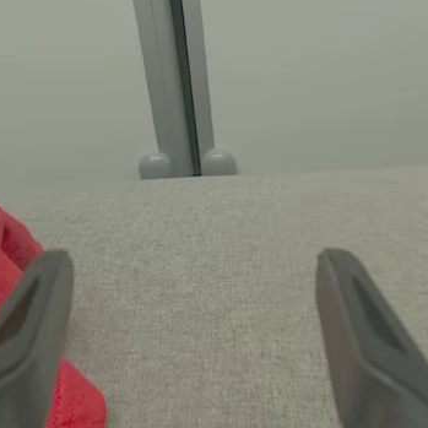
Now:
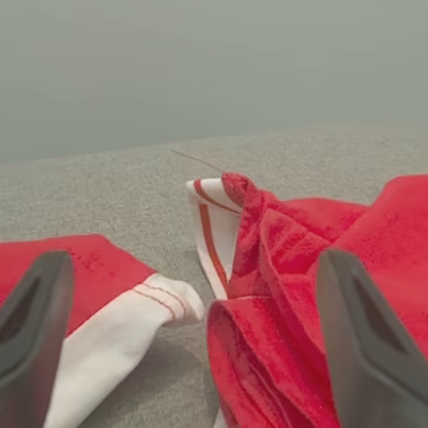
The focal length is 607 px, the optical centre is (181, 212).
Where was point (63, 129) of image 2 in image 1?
[396, 131]
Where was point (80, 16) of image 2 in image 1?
out of view
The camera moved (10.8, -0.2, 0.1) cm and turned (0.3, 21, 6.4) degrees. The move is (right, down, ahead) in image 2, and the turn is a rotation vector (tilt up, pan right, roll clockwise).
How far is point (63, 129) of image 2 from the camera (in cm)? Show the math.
In image 1: (396, 131)
Lens distortion: small
Without the rotation = (396, 131) rotated by (-0.3, -21, -6.4) degrees = (156, 129)
Parallax in x = 156 - 63 = 93 px
Pixels from centre = 156 - 181 = -25 px
Depth = (focal length × move right - pixels from centre × move ahead) / parallax = (607 × 10.8 - (-25) × 0.1) / 93 = (6555.6 - (-2.5)) / 93 = 6558.1 / 93 = 70.5 cm
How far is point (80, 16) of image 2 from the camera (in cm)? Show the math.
In image 1: out of view, so can't triangulate
Depth by eye ≈ 64.0 cm
